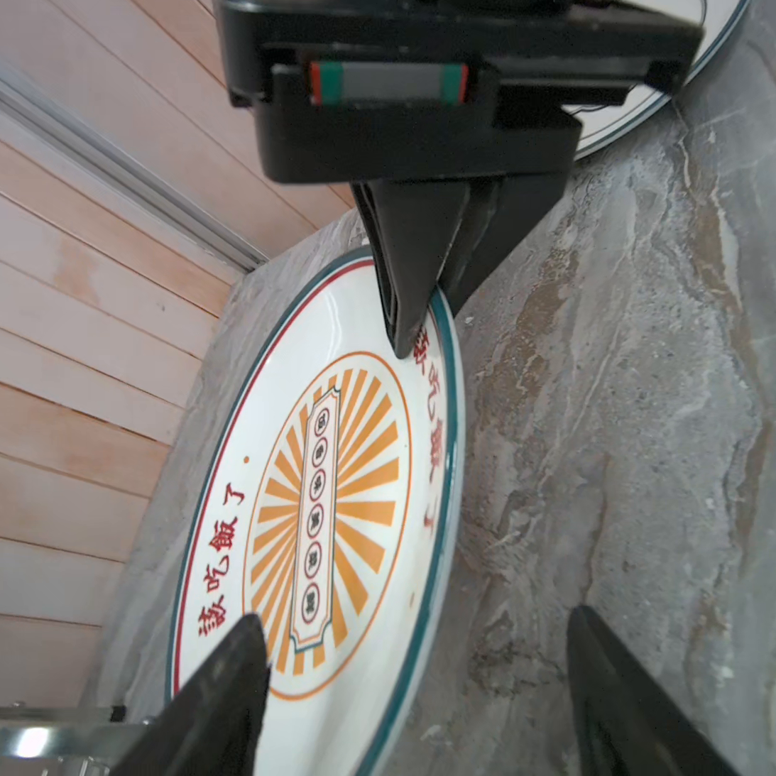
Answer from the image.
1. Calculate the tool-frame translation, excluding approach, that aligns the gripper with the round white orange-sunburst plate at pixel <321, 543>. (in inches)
left by 1.3 and down by 1.9
